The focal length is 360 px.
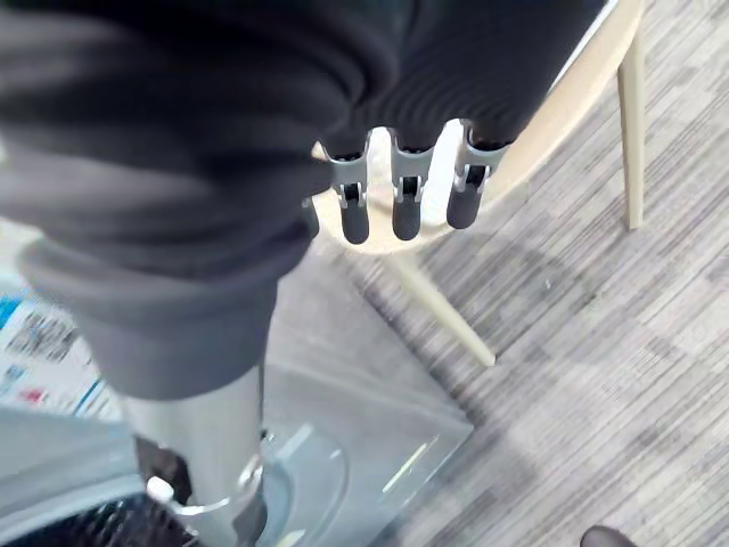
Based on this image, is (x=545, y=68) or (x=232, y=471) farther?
(x=232, y=471)

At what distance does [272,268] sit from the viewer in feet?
0.217

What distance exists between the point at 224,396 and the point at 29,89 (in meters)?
0.063

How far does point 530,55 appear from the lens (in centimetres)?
7.0

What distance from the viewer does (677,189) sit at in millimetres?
613

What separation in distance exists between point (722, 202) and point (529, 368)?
40.0 cm

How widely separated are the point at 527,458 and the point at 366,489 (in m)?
0.276

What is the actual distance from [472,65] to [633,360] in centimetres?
65.8

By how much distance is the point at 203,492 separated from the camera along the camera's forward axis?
10.1 centimetres

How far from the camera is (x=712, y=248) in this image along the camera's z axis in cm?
55.1

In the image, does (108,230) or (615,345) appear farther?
(615,345)

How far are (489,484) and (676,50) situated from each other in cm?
92.0

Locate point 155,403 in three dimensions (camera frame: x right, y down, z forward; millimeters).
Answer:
(-42, 25, 78)

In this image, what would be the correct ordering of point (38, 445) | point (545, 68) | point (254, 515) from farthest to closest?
point (38, 445) > point (254, 515) > point (545, 68)

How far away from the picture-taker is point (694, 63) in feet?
2.230

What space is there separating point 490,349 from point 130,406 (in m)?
0.694

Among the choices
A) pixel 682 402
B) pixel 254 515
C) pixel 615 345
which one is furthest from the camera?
pixel 615 345

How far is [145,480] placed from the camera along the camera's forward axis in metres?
0.097

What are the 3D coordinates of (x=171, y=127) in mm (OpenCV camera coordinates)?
(-22, -21, 46)

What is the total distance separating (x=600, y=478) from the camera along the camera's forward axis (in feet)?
1.720

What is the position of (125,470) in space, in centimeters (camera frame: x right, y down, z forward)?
(-17.4, 14.1, 28.3)

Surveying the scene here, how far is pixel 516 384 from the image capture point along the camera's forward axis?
63.8cm

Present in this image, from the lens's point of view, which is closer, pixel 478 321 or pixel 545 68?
pixel 545 68
